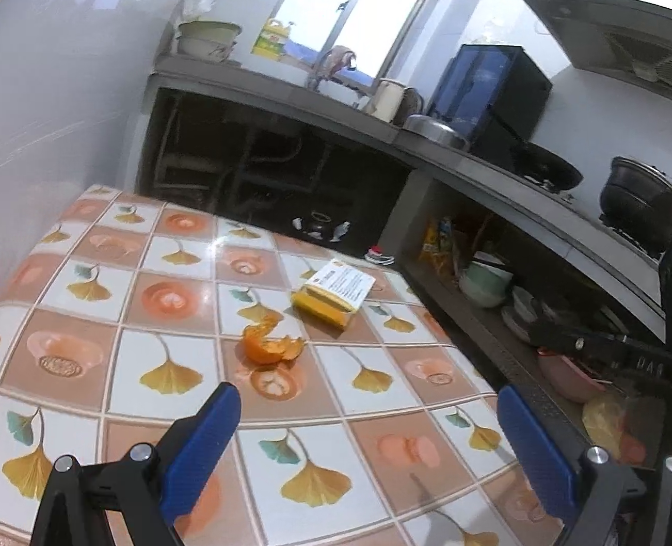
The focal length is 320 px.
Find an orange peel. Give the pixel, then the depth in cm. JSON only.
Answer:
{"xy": [270, 343], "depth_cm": 27.4}

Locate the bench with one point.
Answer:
(81, 346)

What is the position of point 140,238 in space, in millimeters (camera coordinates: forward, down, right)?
(372, -52, -266)

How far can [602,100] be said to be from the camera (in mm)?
845

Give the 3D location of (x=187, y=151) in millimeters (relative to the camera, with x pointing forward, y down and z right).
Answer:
(1292, -573, -699)

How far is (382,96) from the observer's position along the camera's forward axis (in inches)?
57.20

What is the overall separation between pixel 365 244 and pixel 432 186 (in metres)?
0.461

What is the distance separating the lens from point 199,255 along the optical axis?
1.296ft

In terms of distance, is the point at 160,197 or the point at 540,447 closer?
the point at 540,447

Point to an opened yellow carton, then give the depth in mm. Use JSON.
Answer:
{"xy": [333, 291], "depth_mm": 377}

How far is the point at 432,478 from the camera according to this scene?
215 mm

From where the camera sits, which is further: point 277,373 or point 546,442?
point 277,373

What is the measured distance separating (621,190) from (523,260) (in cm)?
65.0

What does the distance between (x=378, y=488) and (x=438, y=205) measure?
3.411 ft

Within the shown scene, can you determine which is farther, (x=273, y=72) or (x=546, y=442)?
(x=273, y=72)

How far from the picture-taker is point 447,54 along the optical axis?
1312mm

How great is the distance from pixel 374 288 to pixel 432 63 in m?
1.543

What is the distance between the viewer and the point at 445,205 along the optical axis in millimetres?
1099

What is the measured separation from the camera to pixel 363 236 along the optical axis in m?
1.461

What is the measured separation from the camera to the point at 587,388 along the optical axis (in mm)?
569
